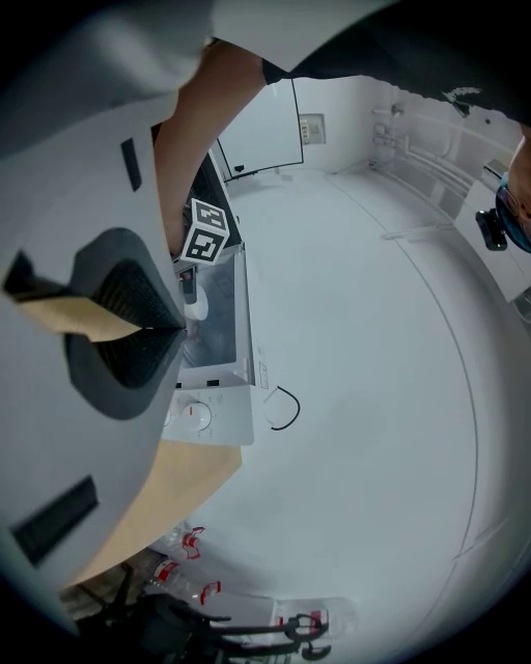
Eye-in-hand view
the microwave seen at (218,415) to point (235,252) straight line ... 0.35 m
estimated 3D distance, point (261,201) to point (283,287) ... 1.33 m
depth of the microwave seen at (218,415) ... 0.19 m
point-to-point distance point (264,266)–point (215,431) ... 1.07 m
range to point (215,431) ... 0.18 m
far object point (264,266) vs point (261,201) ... point (261,201)
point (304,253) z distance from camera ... 1.04 m
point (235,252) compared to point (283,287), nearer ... point (235,252)
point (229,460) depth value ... 0.53 m
